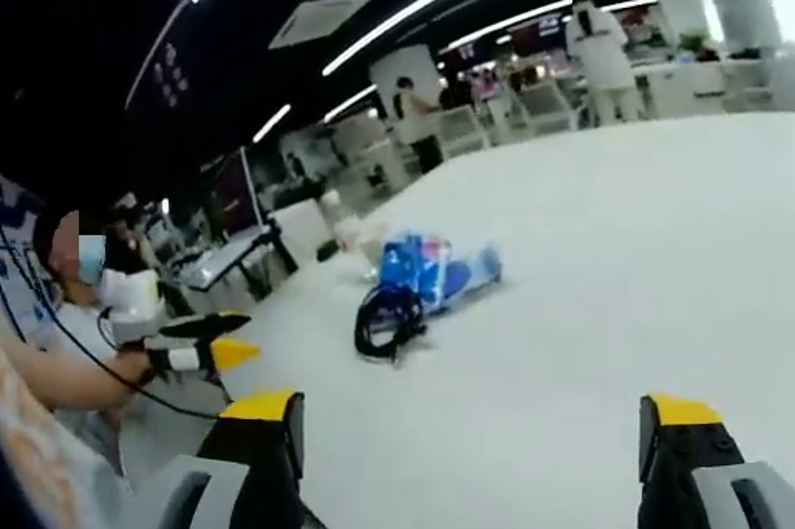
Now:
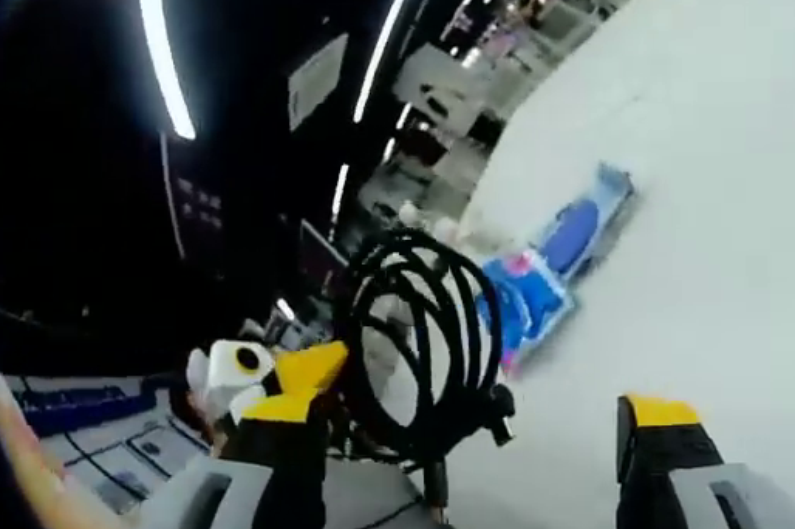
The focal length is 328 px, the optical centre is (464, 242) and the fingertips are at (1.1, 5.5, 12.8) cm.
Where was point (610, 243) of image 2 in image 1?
[465, 305]
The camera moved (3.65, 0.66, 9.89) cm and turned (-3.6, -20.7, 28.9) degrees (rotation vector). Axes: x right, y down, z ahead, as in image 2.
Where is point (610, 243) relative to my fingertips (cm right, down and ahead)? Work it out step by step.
Same point in image 1: (465, 305)
Lens distortion: small
Corrected for the turn = (465, 305) rotated by (3.6, 20.7, -28.9) degrees = (612, 249)
Parallax in y = 249 − 243 = 6 px, too small to triangulate
Depth by eye ≈ 30.0 cm
Right of the camera ≈ 14.3 cm
Down from the camera ≈ 0.1 cm
Offset = (right, down, depth) − fingertips = (14.3, 0.1, 30.0) − (1.1, 5.5, 12.8) = (13.2, -5.4, 17.2) cm
Is that point where the fingertips would close? no
